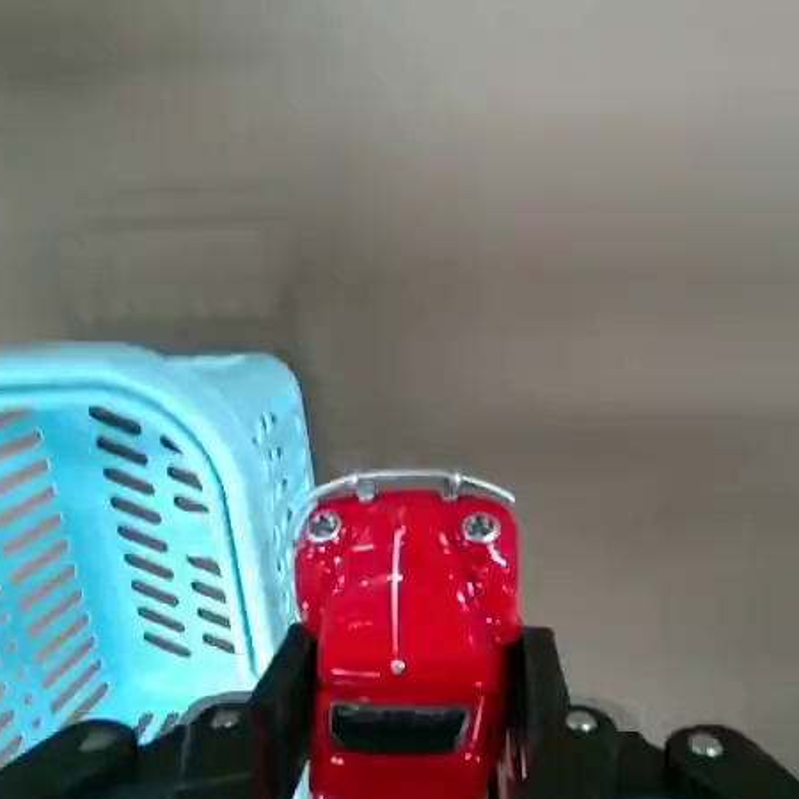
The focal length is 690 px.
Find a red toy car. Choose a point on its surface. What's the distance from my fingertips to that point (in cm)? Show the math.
Where the fingertips would meet: at (424, 659), depth ≈ 15.6 cm
Red toy car: at (405, 551), depth ≈ 13.1 cm
Forward = object depth - fingertip depth = 13.1 - 15.6 = -2.5 cm
Right of the fingertips ≈ -0.2 cm
Down from the fingertips ≈ -2.9 cm
Straight-line distance = sqrt(forward^2 + right^2 + down^2) = sqrt((-2.5)^2 + (-0.2)^2 + (-2.9)^2) = 3.8 cm
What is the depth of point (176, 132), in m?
0.398
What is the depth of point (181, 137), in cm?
39.8
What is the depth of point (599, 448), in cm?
43.7
